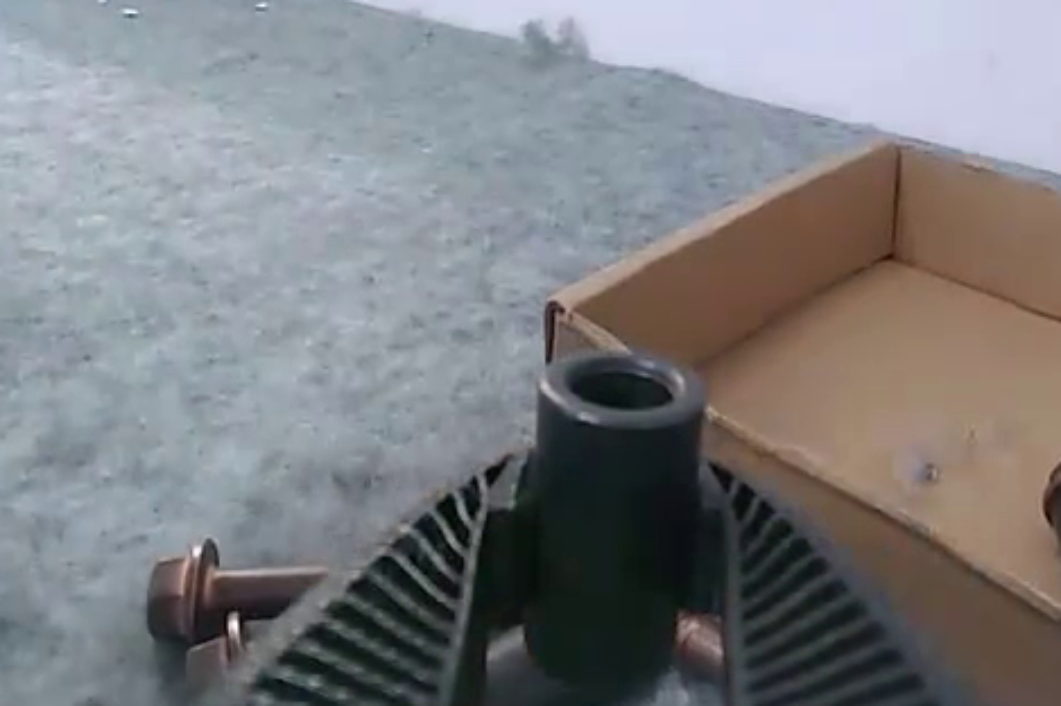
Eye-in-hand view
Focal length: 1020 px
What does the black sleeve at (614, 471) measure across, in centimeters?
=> 1.9
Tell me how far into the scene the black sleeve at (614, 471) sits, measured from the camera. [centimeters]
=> 10.4
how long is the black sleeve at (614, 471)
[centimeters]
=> 3.6
